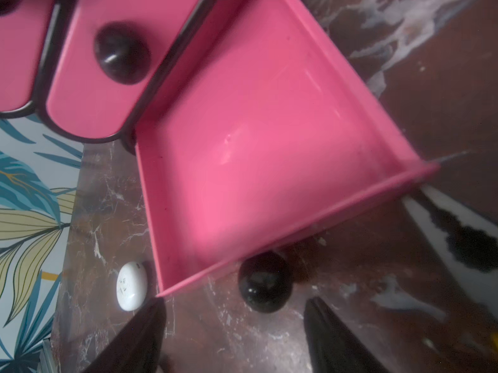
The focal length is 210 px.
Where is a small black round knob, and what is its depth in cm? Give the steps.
Pixel: (264, 273)
Edge pixels: (240, 293), (291, 274)
Apparent size = √((291 - 240)² + (293 - 274)²) = 54 px
Physical size ≈ 2.9 cm
Depth = focal length × physical size / apparent size = 210 × 2.9 / 54 = 11.3 cm
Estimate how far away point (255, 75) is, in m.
0.161
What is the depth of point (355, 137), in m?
0.113
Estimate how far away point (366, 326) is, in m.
0.106
